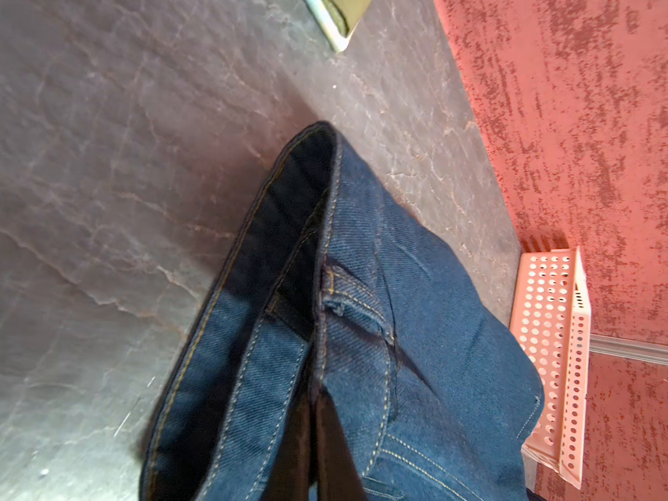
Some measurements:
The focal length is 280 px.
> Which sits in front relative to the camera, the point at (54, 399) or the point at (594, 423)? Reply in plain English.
Going with the point at (54, 399).
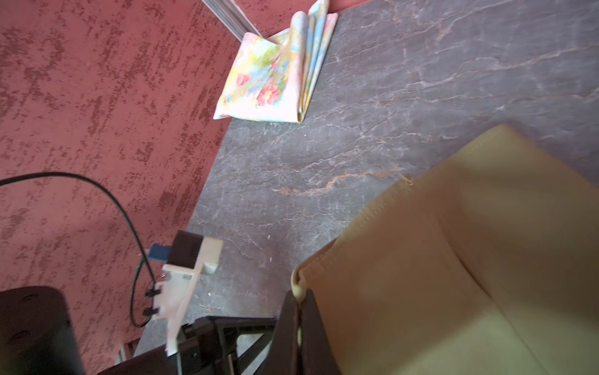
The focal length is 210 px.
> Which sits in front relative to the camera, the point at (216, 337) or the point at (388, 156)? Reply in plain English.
Going with the point at (216, 337).
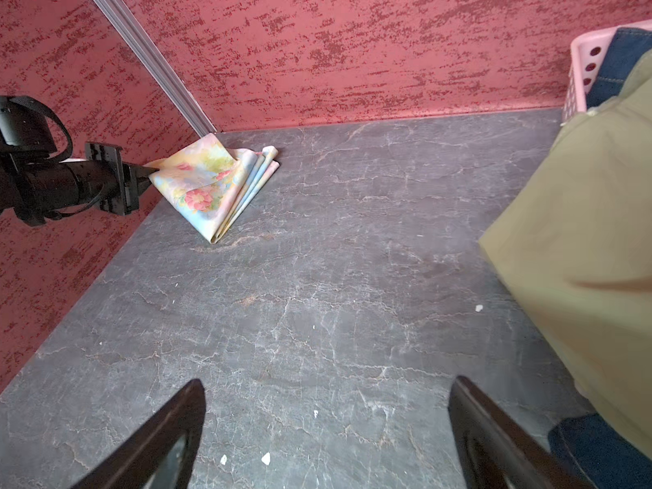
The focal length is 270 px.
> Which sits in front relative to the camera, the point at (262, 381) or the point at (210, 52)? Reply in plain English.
Going with the point at (262, 381).
